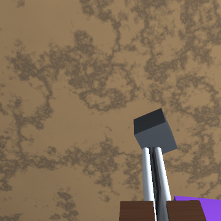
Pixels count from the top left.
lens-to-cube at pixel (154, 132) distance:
23.5 centimetres
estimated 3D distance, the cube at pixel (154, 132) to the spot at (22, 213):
27.0 centimetres
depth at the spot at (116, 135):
28.6 centimetres
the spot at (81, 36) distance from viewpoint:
23.8 centimetres
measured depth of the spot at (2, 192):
34.5 centimetres
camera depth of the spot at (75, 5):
22.5 centimetres
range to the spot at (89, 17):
22.9 centimetres
